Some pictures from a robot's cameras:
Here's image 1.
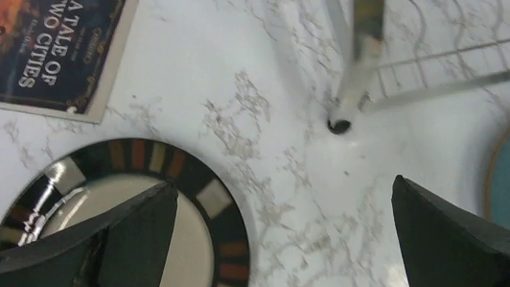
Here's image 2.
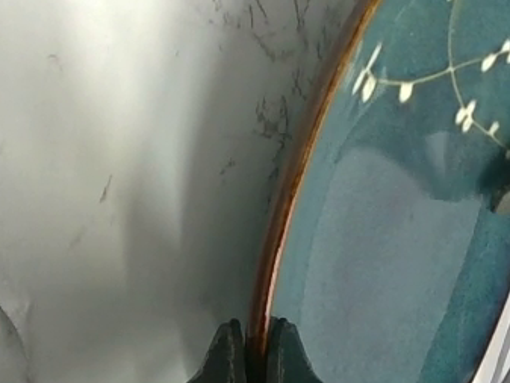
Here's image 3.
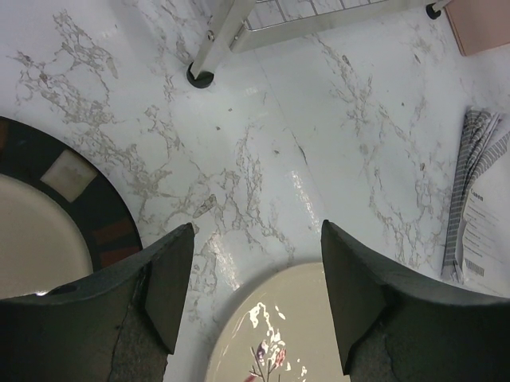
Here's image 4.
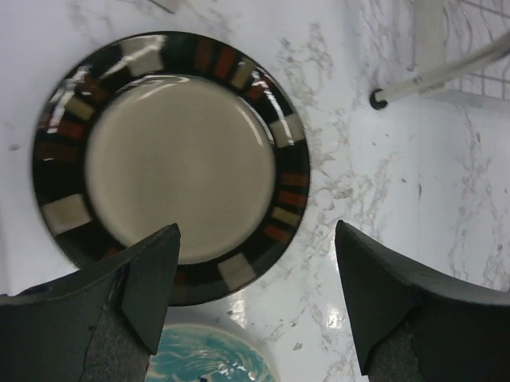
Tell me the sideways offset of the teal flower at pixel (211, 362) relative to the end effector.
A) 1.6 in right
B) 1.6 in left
B
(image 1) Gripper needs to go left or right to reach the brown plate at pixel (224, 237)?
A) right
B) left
B
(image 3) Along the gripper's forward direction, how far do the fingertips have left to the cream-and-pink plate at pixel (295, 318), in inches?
0.4 in
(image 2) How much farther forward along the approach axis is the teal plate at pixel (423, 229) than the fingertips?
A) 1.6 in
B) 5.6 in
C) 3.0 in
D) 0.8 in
C
